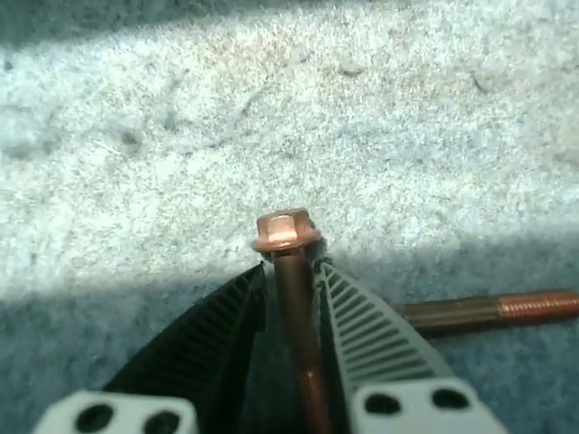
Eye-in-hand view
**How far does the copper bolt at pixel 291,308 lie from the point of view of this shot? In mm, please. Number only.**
118

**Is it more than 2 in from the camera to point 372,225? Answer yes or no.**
Yes

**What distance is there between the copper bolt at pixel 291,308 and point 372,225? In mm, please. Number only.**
37

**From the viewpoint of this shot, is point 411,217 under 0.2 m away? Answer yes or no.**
Yes

